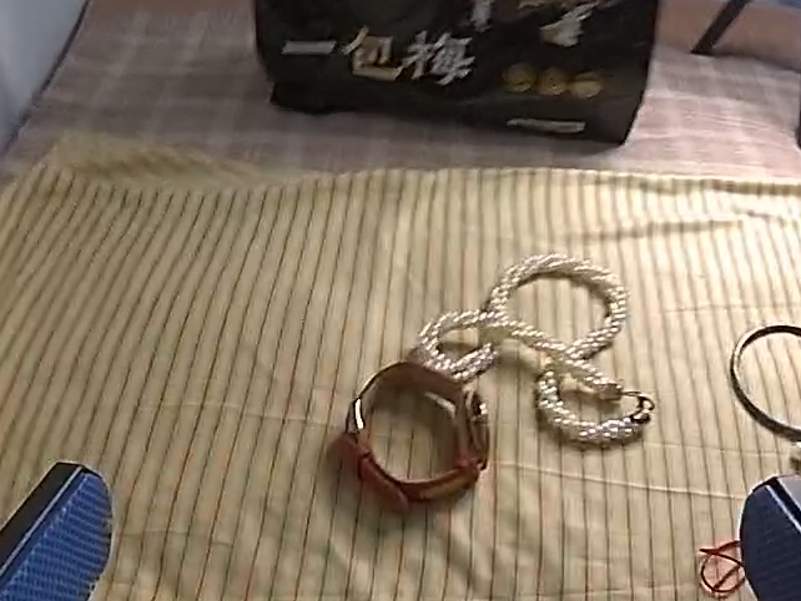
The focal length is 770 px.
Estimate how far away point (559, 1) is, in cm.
41.7
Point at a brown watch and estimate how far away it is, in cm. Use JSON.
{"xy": [461, 403], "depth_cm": 31.0}
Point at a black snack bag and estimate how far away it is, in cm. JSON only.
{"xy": [391, 3], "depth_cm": 42.7}
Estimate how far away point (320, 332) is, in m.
0.351
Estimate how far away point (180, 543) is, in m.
0.278
